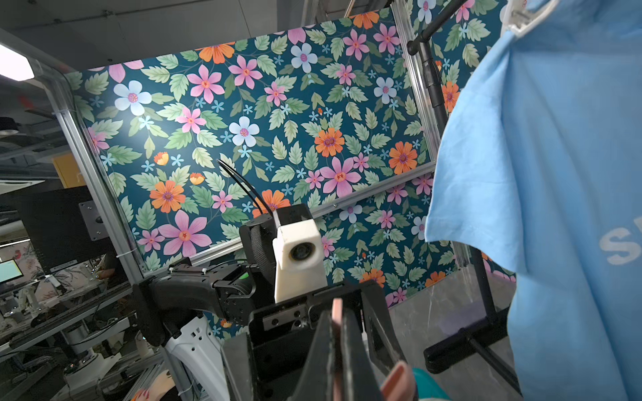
Question: Assess if the clothespin @ (336, 312) is at a larger distance from the camera than the surface at (501, 351). Answer yes or no.
Answer: No.

Question: Assess if the surface at (204, 52) is at a larger distance from the camera than the surface at (553, 66). Answer yes or no.
Answer: Yes.

Question: Assess if the surface at (557, 120) is at a larger distance from the camera than the surface at (134, 207). Answer yes or no.
Answer: No.

Question: In this picture, how far from the camera is the surface at (459, 168) (inches)? Answer in a sentence.
Answer: It's roughly 8.9 inches from the lens.

Question: Estimate the true distance between the clothespin @ (336, 312) and the surface at (204, 52). (in inches) Tell me briefly.
Answer: Estimated: 31.8 inches.

